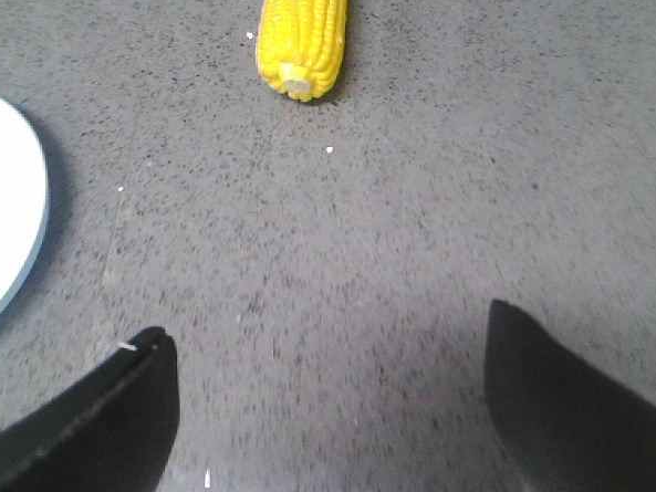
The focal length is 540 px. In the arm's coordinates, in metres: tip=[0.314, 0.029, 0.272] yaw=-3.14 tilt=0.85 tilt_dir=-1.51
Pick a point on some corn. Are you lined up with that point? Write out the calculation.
Corn: at (303, 11)
Where the gripper would land if lowered straight down: (360, 440)
Offset right in the image ≈ -0.022 m
Offset up in the image ≈ 0.224 m
Image right, in the arm's axes = (cos(yaw), sin(yaw)) = (cos(-3.14), sin(-3.14)) = (-1.000, -0.002)
Image up, in the arm's axes = (-sin(yaw), cos(yaw)) = (0.002, -1.000)
Move = offset right * image right + offset up * image up = -0.022 * (-1.000, -0.002) + 0.224 * (0.002, -1.000) = (0.022, -0.224) m
Goal = tip + move = (0.314, 0.029) + (0.022, -0.224) = (0.336, -0.195) m
Length of the move = sqrt(0.022^2 + (-0.224)^2) = 0.225 m
Lined up (within 0.02 m)? 0.225 >= 0.02, so no
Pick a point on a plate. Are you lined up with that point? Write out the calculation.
Plate: at (11, 205)
Where the gripper would land if lowered straight down: (360, 440)
Offset right in the image ≈ -0.192 m
Offset up in the image ≈ 0.125 m
Image right, in the arm's axes = (cos(yaw), sin(yaw)) = (cos(-3.14), sin(-3.14)) = (-1.000, -0.002)
Image up, in the arm's axes = (-sin(yaw), cos(yaw)) = (0.002, -1.000)
Move = offset right * image right + offset up * image up = -0.192 * (-1.000, -0.002) + 0.125 * (0.002, -1.000) = (0.192, -0.125) m
Goal = tip + move = (0.314, 0.029) + (0.192, -0.125) = (0.506, -0.096) m
Length of the move = sqrt(0.192^2 + (-0.125)^2) = 0.229 m
Lined up (within 0.02 m)? 0.229 >= 0.02, so no
